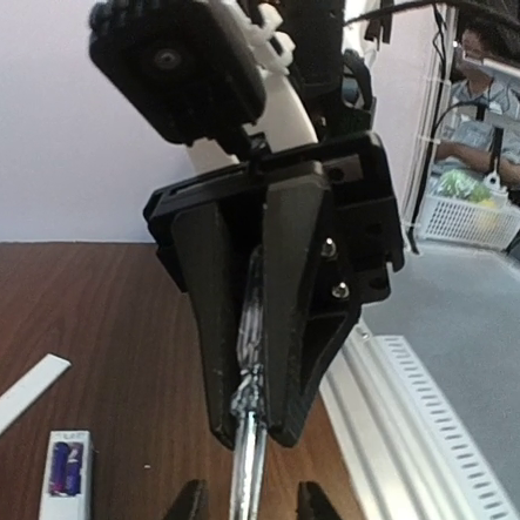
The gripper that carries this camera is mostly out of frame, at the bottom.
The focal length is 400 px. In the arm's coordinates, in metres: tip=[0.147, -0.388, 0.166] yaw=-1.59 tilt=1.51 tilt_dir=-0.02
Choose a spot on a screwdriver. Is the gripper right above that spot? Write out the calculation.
Screwdriver: pixel (250, 464)
Going straight down, the gripper lands at: (252, 498)
Gap right in the image ~ -0.001 m
Gap up in the image ~ 0.008 m
Image right, in the arm's axes = (cos(yaw), sin(yaw)) = (cos(-1.59), sin(-1.59)) = (-0.019, -1.000)
Image up, in the arm's axes = (-sin(yaw), cos(yaw)) = (1.000, -0.019)
Move = gap right * image right + gap up * image up = -0.001 * (-0.019, -1.000) + 0.008 * (1.000, -0.019) = (0.008, 0.001) m
New position = tip + move = (0.147, -0.388) + (0.008, 0.001) = (0.155, -0.387) m
Distance to move = sqrt(0.008**2 + 0.001**2) = 0.008 m
Lined up (within 0.02 m)? 0.008 < 0.02, so yes
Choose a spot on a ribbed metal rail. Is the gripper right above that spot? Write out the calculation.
Ribbed metal rail: pixel (426, 423)
Going straight down, the gripper lands at: (252, 498)
Gap right in the image ~ 0.172 m
Gap up in the image ~ 0.180 m
Image right, in the arm's axes = (cos(yaw), sin(yaw)) = (cos(-1.59), sin(-1.59)) = (-0.019, -1.000)
Image up, in the arm's axes = (-sin(yaw), cos(yaw)) = (1.000, -0.019)
Move = gap right * image right + gap up * image up = 0.172 * (-0.019, -1.000) + 0.180 * (1.000, -0.019) = (0.177, -0.175) m
New position = tip + move = (0.147, -0.388) + (0.177, -0.175) = (0.324, -0.563) m
Distance to move = sqrt(0.177**2 + (-0.175)**2) = 0.249 m
Lined up (within 0.02 m)? 0.249 >= 0.02, so no
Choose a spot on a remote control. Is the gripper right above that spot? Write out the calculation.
Remote control: pixel (65, 507)
Going straight down, the gripper lands at: (252, 498)
Gap right in the image ~ -0.110 m
Gap up in the image ~ 0.061 m (as if seen from straight overhead; perspective puts the point's pixel below the landing spot)
Image right, in the arm's axes = (cos(yaw), sin(yaw)) = (cos(-1.59), sin(-1.59)) = (-0.019, -1.000)
Image up, in the arm's axes = (-sin(yaw), cos(yaw)) = (1.000, -0.019)
Move = gap right * image right + gap up * image up = -0.110 * (-0.019, -1.000) + 0.061 * (1.000, -0.019) = (0.063, 0.109) m
New position = tip + move = (0.147, -0.388) + (0.063, 0.109) = (0.210, -0.279) m
Distance to move = sqrt(0.063**2 + 0.109**2) = 0.126 m
Lined up (within 0.02 m)? 0.126 >= 0.02, so no
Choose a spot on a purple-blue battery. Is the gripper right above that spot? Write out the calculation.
Purple-blue battery: pixel (68, 470)
Going straight down, the gripper lands at: (252, 498)
Gap right in the image ~ -0.117 m
Gap up in the image ~ 0.091 m
Image right, in the arm's axes = (cos(yaw), sin(yaw)) = (cos(-1.59), sin(-1.59)) = (-0.019, -1.000)
Image up, in the arm's axes = (-sin(yaw), cos(yaw)) = (1.000, -0.019)
Move = gap right * image right + gap up * image up = -0.117 * (-0.019, -1.000) + 0.091 * (1.000, -0.019) = (0.093, 0.115) m
New position = tip + move = (0.147, -0.388) + (0.093, 0.115) = (0.240, -0.273) m
Distance to move = sqrt(0.093**2 + 0.115**2) = 0.148 m
Lined up (within 0.02 m)? 0.148 >= 0.02, so no
